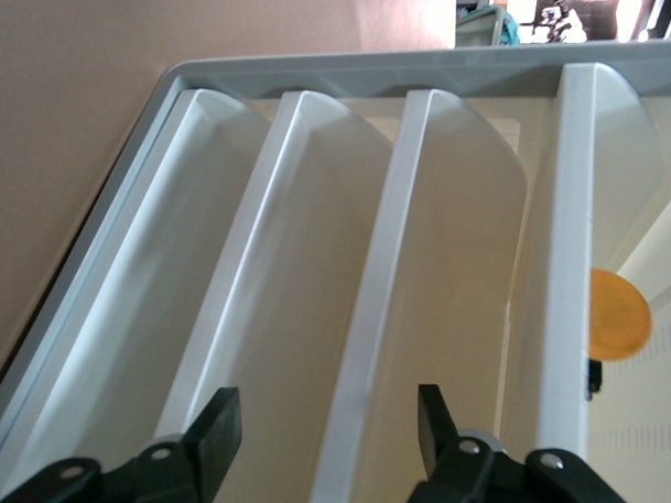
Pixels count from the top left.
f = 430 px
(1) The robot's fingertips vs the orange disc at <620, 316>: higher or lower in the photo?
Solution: The robot's fingertips are lower in the photo.
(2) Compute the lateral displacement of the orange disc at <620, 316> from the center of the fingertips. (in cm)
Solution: From here, 11.1 centimeters to the right.
